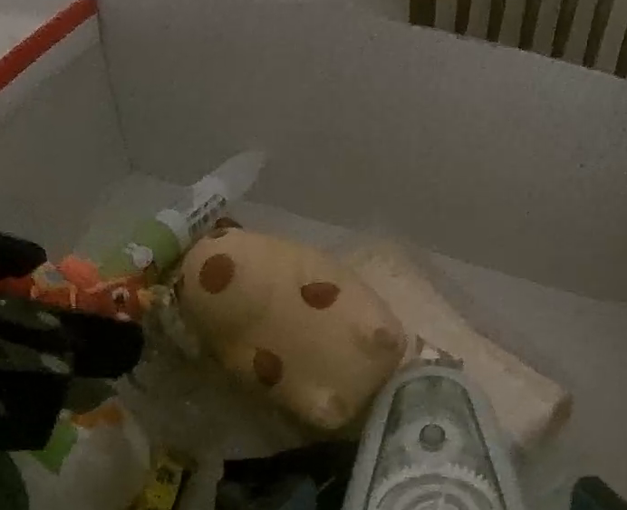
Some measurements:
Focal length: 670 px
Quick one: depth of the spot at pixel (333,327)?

7.5 in.

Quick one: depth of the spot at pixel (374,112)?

10.1 in.

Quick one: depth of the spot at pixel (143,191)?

13.2 in.

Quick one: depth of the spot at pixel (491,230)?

10.7 in.

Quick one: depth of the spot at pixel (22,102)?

10.1 in.

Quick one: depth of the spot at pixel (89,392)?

6.0 in.

